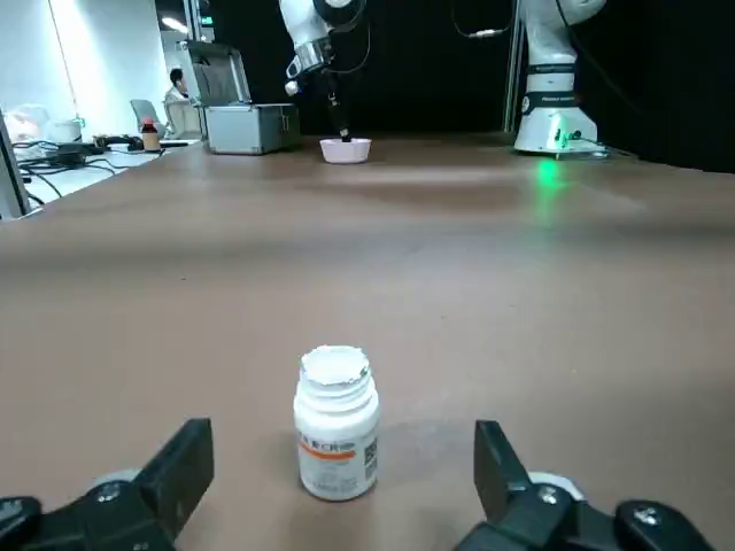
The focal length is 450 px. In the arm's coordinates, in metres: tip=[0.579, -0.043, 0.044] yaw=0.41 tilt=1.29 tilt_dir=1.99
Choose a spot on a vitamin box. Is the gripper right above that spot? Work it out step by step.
Vitamin box: at (335, 425)
Where the gripper would land: (352, 513)
Offset right in the picture ≈ -0.005 m
Offset up in the picture ≈ 0.006 m
Picture right, in the arm's axes = (cos(yaw), sin(yaw)) = (cos(0.41), sin(0.41)) = (0.917, 0.399)
Picture up, in the arm's axes = (-sin(yaw), cos(yaw)) = (-0.399, 0.917)
Move = offset right * picture right + offset up * picture up = -0.005 * (0.917, 0.399) + 0.006 * (-0.399, 0.917) = (-0.007, 0.004) m
Target = tip + move = (0.579, -0.043) + (-0.007, 0.004) = (0.572, -0.039) m
Length of the move = sqrt((-0.007)^2 + 0.004^2) = 0.008 m
Lined up (within 0.02 m)? 0.008 < 0.02, so yes
